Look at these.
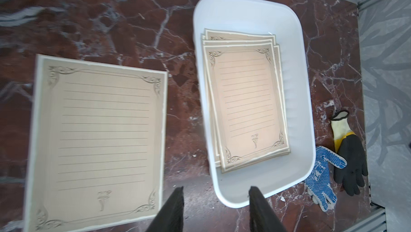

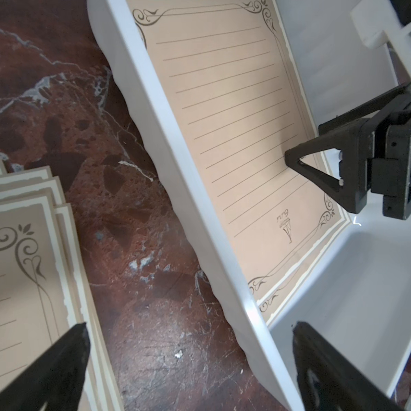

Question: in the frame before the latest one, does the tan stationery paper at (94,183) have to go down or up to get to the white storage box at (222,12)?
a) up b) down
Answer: a)

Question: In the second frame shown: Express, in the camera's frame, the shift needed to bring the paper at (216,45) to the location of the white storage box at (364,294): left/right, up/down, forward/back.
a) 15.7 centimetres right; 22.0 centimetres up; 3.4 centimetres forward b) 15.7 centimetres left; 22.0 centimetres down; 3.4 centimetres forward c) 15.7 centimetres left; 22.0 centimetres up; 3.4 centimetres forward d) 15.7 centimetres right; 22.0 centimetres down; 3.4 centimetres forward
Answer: d)

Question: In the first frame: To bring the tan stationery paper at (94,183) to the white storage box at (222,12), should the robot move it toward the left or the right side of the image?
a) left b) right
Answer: b)

